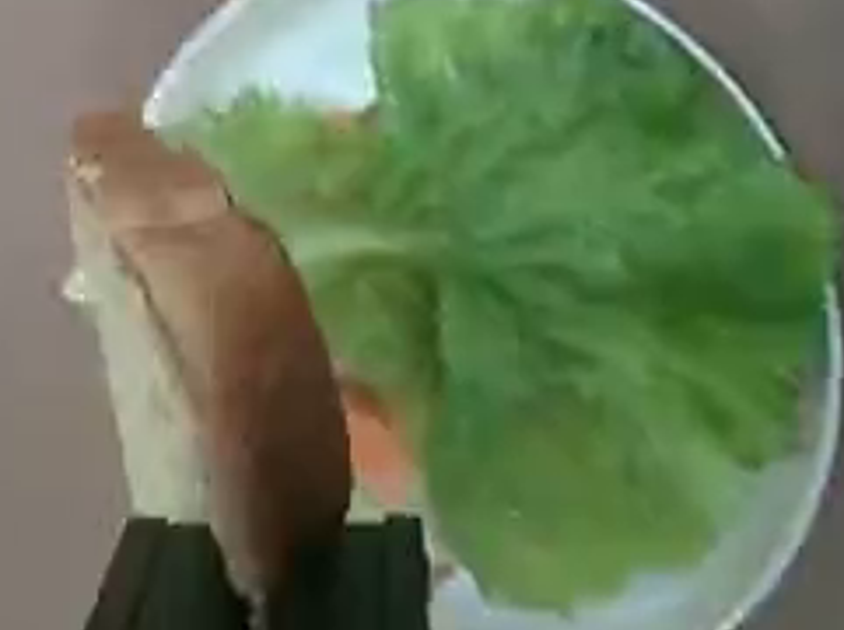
Prompt: Where the white plate at <285, 33> is the reference, is the lettuce right or left of it in the photo?
Response: right

Prompt: Does the width of the lettuce exceed 2 inches?
Response: Yep.

Prompt: Which direction on screen, down or up, brings the white plate at <285, 33> to the lettuce?
Response: down

